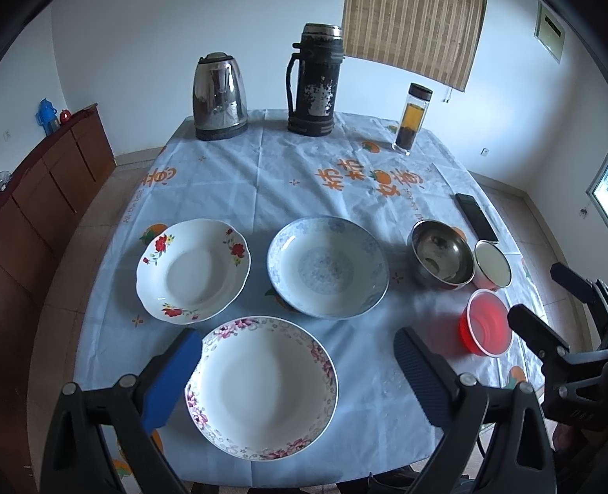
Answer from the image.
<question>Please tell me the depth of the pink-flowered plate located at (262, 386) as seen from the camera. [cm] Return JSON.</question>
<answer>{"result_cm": 25.1}</answer>
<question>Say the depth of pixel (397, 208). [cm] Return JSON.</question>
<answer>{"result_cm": 47.9}</answer>
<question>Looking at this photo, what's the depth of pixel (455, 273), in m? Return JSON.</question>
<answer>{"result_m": 0.342}</answer>
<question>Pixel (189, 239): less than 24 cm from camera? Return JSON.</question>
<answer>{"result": false}</answer>
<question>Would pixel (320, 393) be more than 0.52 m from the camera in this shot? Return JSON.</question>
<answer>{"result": false}</answer>
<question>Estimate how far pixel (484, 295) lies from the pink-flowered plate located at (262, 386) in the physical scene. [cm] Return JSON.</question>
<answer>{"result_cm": 37.0}</answer>
